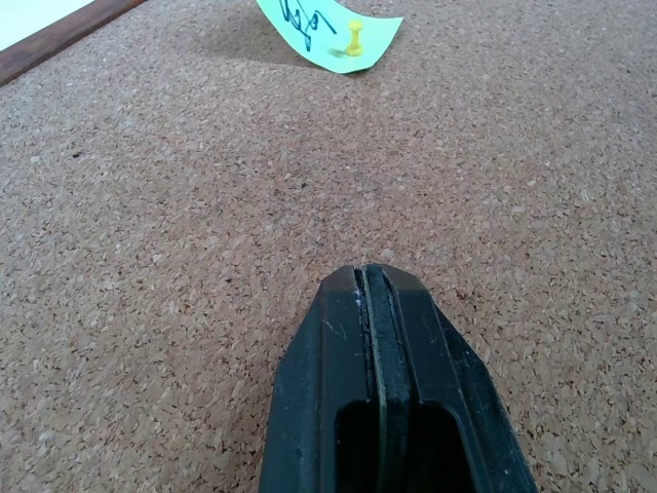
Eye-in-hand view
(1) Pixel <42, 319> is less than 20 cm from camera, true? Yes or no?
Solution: Yes.
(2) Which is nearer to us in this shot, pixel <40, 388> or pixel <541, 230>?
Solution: Pixel <40, 388>.
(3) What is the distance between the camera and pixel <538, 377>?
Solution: 9.4 cm.
